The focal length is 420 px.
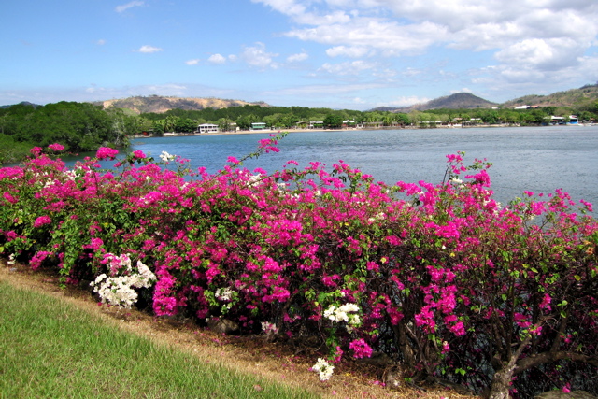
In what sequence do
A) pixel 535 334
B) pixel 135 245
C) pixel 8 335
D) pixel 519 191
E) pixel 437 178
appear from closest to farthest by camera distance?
1. pixel 8 335
2. pixel 535 334
3. pixel 135 245
4. pixel 519 191
5. pixel 437 178

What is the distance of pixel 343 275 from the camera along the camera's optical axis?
5.66 metres

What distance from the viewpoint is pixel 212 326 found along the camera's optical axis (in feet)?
23.8

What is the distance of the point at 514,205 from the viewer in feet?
21.3

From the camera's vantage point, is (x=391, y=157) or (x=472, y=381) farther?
(x=391, y=157)

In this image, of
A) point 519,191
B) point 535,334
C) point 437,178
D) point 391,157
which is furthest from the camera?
point 391,157

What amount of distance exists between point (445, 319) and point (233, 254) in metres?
3.01

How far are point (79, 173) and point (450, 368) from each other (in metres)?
7.70

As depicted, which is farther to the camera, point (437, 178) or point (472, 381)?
point (437, 178)

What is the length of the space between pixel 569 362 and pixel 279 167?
28.2 metres

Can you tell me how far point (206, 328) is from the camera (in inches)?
287

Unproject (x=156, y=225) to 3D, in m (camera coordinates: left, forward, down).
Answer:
(2.45, 7.22, 0.45)

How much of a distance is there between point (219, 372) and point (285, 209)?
9.46 ft

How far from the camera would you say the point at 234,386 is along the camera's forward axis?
4.20 meters

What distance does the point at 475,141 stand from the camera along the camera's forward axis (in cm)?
7512

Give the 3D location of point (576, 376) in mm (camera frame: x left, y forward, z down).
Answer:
(-4072, 6184, 2596)

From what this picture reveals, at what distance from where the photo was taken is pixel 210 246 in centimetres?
633

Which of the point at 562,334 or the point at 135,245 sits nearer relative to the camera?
the point at 562,334

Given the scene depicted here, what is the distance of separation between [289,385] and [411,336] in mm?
2144

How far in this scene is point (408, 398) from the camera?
5.39 metres

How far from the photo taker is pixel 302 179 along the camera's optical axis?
7.82 m

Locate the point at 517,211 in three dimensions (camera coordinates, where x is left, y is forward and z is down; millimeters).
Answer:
(-3328, 6418, 185)

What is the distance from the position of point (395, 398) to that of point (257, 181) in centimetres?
397
